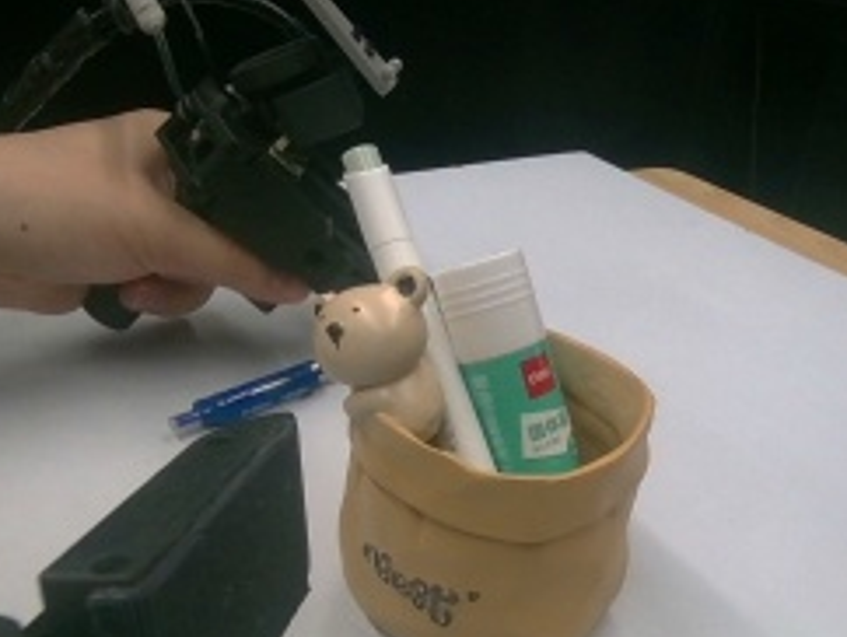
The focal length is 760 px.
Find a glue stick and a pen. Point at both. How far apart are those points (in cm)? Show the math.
Glue stick: at (484, 292), depth ≈ 19.5 cm
Pen: at (288, 383), depth ≈ 31.3 cm
Offset in the image plane ≈ 8.8 cm
Depth offset = 31.3 - 19.5 = 11.8 cm
Straight-line distance = √(offset in the image plane² + depth offset²) = √(8.8² + 11.8²) = 14.7 cm
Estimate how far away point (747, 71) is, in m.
1.45
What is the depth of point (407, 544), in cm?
18.8
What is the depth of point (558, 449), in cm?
20.7
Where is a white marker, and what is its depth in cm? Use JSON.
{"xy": [365, 169], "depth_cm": 20.3}
